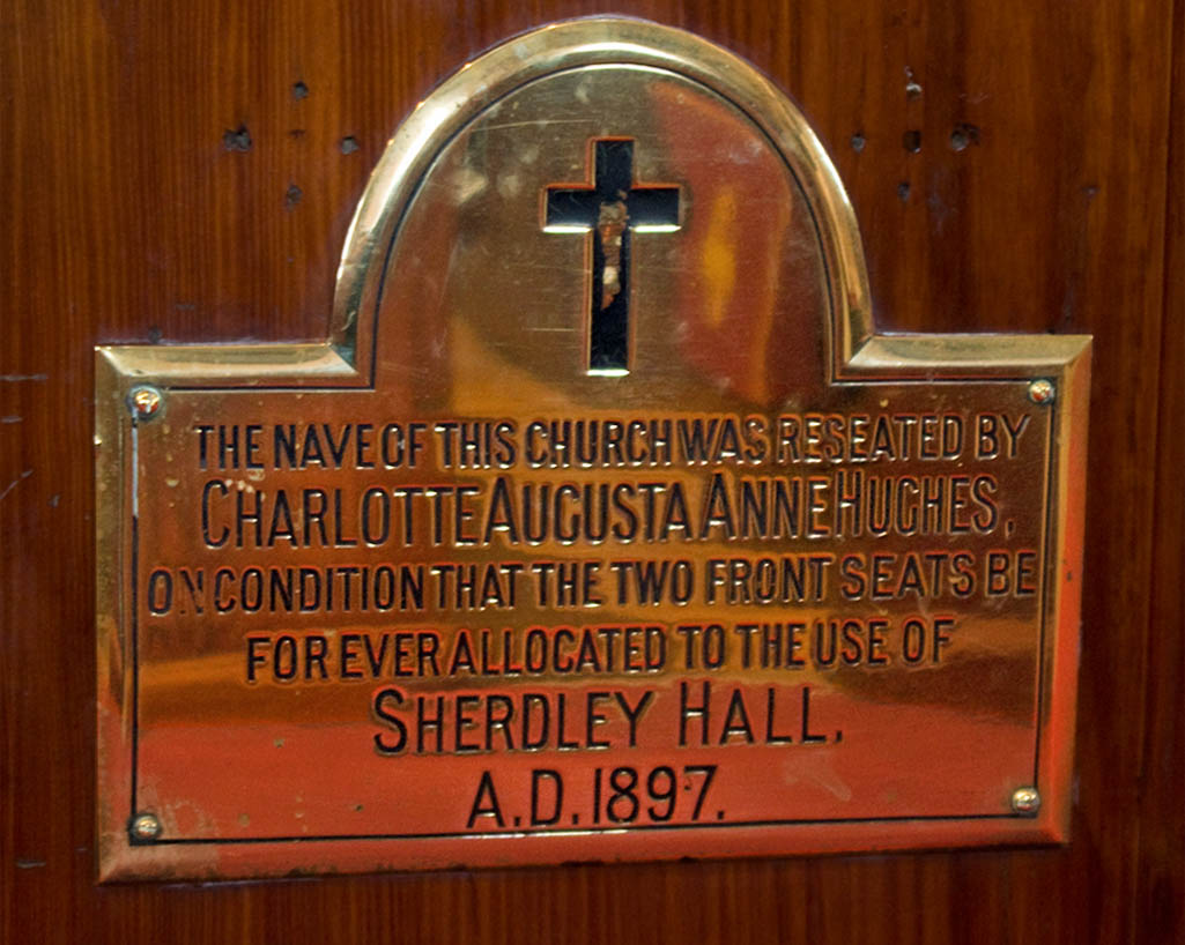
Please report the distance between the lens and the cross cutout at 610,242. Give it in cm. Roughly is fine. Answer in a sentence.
The cross cutout at 610,242 lies at roughly 50cm from the camera.
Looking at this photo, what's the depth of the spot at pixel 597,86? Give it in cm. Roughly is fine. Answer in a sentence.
The distance from the camera to the spot at pixel 597,86 is 50cm.
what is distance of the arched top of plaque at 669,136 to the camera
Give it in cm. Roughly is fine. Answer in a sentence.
The distance from the camera to the arched top of plaque at 669,136 is 50cm.
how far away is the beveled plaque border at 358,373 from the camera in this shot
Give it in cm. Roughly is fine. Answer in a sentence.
The distance from the camera to the beveled plaque border at 358,373 is 50cm.
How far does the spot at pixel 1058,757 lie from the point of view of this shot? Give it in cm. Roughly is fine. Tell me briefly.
The depth of the spot at pixel 1058,757 is 53cm.
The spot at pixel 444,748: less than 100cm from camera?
yes
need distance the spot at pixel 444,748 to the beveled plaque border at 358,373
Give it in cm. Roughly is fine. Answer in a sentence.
Measured point to point, the spot at pixel 444,748 and the beveled plaque border at 358,373 are 8cm apart.
